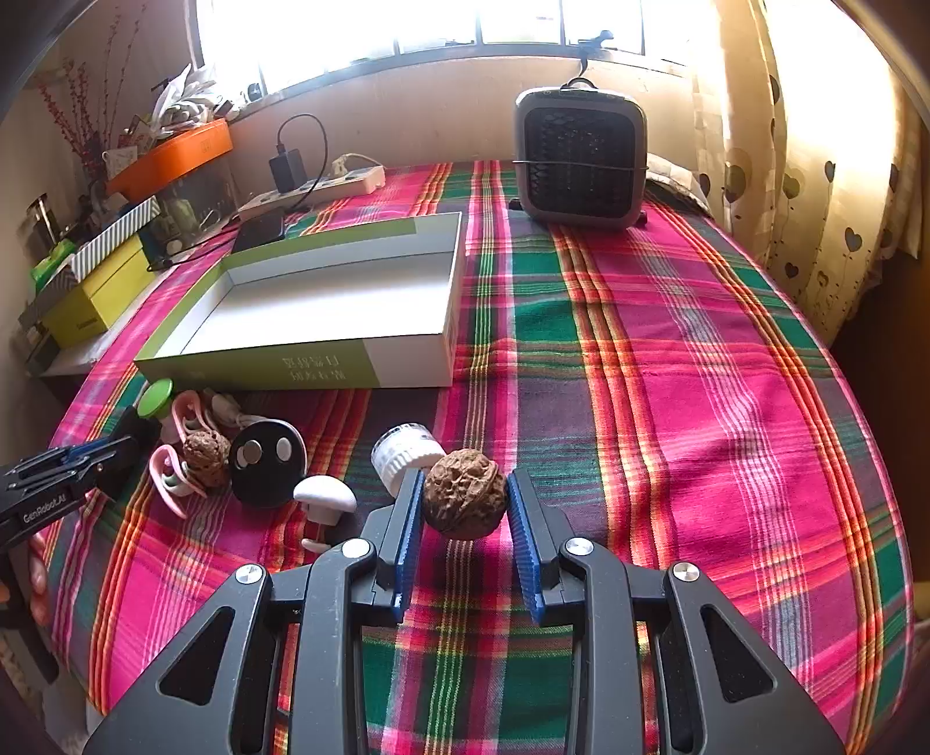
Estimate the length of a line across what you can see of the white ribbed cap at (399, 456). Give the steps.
Physical size ≈ 2.6 cm
Edge pixels: (378, 475), (429, 431)
Apparent size = √((429 − 378)² + (475 − 431)²) = 67 px
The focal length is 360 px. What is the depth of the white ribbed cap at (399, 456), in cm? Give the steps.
Depth = focal length × physical size / apparent size = 360 × 2.6 / 67 = 14.0 cm
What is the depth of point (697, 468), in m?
0.133
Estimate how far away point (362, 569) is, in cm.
7.3
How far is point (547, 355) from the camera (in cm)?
19.0
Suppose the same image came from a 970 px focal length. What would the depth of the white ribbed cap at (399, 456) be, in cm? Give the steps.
Depth = focal length × physical size / apparent size = 970 × 2.6 / 67 = 37.6 cm
